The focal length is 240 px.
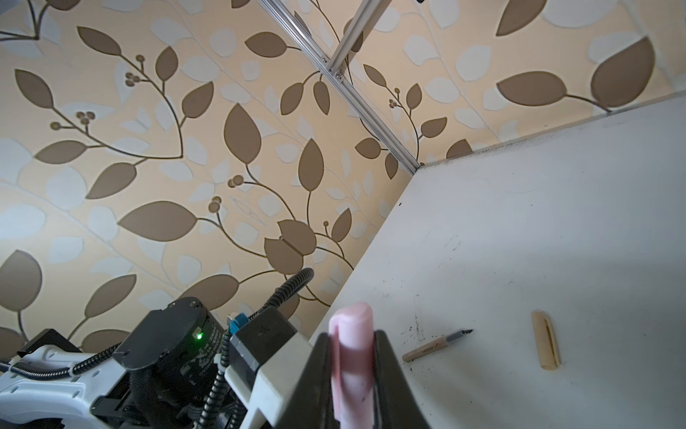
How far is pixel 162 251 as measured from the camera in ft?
1.958

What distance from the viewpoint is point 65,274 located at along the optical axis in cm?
52.8

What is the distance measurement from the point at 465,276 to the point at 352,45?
583mm

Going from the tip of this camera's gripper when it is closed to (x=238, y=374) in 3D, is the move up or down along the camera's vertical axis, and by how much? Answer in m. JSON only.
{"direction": "down", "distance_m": 0.042}

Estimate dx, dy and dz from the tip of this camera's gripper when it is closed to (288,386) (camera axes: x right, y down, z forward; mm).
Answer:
(-31, 35, 28)

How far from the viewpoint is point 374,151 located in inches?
33.34

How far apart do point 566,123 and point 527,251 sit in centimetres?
29.6

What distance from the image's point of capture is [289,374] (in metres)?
0.127

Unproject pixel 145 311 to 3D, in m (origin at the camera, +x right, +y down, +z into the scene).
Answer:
(-0.499, 0.234, 0.581)

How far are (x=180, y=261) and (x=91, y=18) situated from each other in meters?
0.560

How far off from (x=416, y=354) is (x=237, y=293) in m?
0.506

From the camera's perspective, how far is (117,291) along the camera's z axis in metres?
0.561

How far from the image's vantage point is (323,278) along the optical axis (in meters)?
0.761

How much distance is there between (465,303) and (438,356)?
85 millimetres

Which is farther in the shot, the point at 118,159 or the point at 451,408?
the point at 118,159

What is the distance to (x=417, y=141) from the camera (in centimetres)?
79.1

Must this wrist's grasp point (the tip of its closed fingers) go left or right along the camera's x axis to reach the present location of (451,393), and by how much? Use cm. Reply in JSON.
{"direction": "right", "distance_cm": 12.9}

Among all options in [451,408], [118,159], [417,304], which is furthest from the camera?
[118,159]

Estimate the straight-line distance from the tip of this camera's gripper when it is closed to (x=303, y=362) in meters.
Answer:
0.055

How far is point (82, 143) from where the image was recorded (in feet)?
1.778

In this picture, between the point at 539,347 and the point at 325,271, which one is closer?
the point at 539,347

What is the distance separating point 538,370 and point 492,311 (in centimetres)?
8.2

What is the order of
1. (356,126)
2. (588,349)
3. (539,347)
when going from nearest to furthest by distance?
(588,349) → (539,347) → (356,126)

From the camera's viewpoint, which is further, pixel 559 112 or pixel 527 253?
pixel 559 112

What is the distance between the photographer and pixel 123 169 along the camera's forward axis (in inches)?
22.45

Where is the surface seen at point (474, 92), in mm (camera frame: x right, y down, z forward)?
(277, -245, 542)

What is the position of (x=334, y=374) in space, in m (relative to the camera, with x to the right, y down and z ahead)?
(-0.006, 0.057, 0.088)
